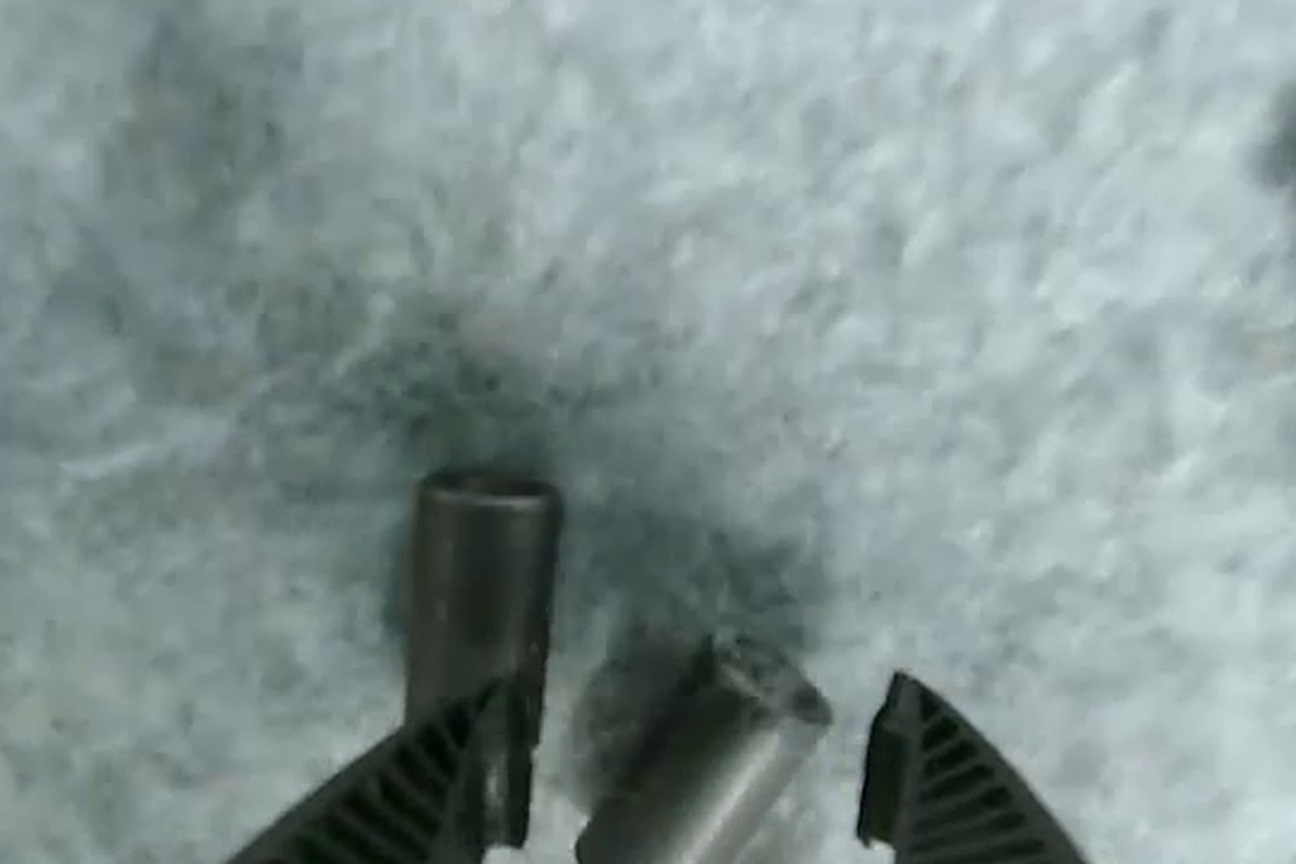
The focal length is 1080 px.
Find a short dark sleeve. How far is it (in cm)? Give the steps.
Pixel: (703, 781)
Edge pixels: (641, 742), (759, 823)
Size in pixels = √((759 − 641)² + (823 − 742)²) = 143 px
Physical size ≈ 1.7 cm
Distance from the camera = focal length × physical size ÷ size in pixels = 1080 × 1.7 ÷ 143 = 12.8 cm
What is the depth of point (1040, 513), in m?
0.128
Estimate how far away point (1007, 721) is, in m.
0.133
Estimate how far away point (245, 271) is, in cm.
13.9
